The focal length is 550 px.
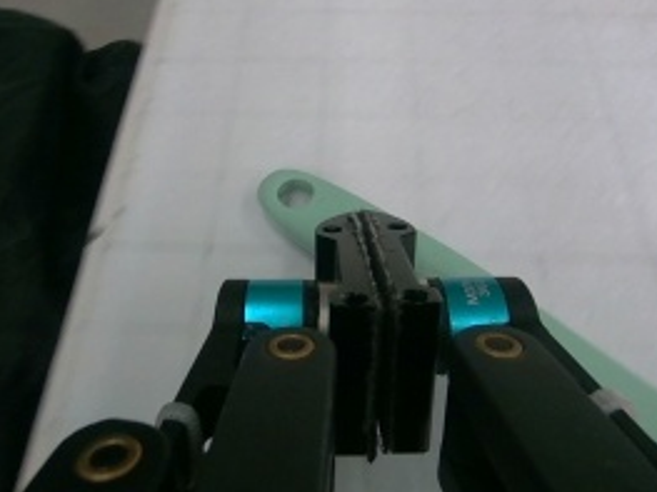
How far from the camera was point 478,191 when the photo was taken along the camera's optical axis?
0.126 m

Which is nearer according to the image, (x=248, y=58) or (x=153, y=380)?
(x=153, y=380)

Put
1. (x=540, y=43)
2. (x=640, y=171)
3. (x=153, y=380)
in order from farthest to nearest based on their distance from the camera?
(x=540, y=43), (x=640, y=171), (x=153, y=380)

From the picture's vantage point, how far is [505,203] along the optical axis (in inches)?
4.89

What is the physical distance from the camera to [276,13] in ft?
0.516

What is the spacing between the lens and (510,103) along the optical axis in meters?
0.140

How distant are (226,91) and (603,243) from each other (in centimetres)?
9.8

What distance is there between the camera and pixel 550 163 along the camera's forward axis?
13.0cm

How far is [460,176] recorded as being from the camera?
0.128 m

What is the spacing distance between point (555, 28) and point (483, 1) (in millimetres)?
22

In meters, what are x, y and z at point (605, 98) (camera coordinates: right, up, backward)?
(0.071, 0.038, -0.141)

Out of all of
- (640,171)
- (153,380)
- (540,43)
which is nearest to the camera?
(153,380)

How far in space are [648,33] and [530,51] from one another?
1.34 inches

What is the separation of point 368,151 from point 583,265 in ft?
0.177

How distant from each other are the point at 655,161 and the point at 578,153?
0.058 ft

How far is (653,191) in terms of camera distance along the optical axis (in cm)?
12.6

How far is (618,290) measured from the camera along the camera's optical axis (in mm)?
114

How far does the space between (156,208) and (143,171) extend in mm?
12

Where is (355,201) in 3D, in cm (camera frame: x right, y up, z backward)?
(0.6, 1.0, -12.1)

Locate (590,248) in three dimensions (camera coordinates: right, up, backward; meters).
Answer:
(0.056, -0.001, -0.119)

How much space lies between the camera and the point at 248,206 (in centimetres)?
12.4

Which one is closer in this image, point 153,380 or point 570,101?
point 153,380
